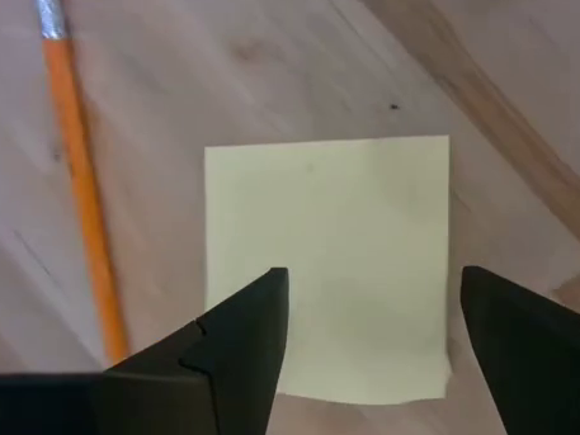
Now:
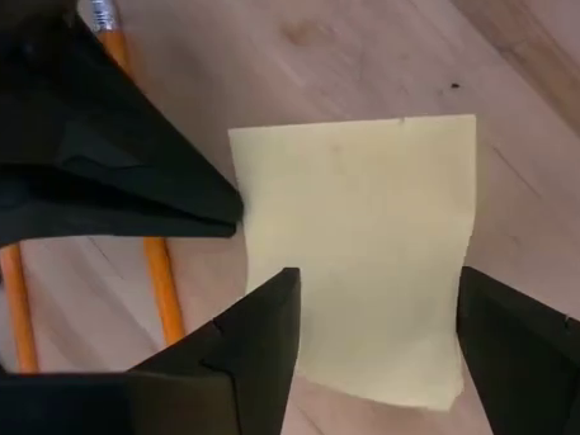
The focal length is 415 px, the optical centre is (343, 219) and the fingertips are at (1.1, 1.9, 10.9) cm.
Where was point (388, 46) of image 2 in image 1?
[333, 68]
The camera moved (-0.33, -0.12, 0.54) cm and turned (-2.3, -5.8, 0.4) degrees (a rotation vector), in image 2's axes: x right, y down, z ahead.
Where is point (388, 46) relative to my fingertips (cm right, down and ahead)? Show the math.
Match in image 1: (333, 68)
Lens distortion: small, but there's too little parallax to triangulate reliably
Estimated depth ≈ 10.8 cm
Right of the camera = (x − centre x) × depth / focal length = (388 − 343) × 10.8 / 415 = 1.2 cm
Down from the camera = (y − centre y) × depth / focal length = (46 − 219) × 10.8 / 415 = -4.5 cm
From the fingertips = (right, down, depth) − fingertips = (1.2, -4.5, 10.8) − (1.1, 1.9, 10.9) = (0.1, -6.4, -0.1) cm
Would the fingertips close on that exact spot? no
